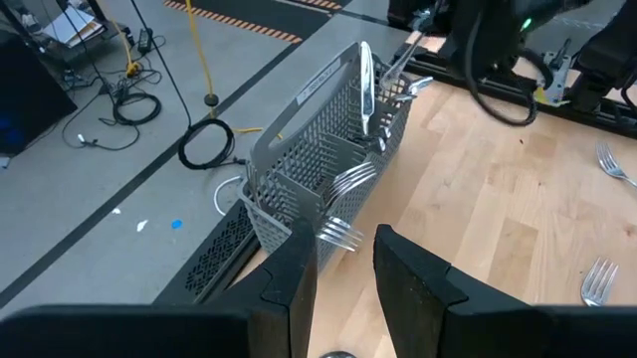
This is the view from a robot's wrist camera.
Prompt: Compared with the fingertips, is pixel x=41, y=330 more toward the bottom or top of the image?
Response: bottom

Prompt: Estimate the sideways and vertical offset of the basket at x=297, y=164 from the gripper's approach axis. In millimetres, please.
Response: 43mm left; 68mm down

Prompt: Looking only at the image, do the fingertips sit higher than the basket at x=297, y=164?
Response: no

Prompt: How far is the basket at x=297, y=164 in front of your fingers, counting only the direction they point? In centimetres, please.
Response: 31.1cm

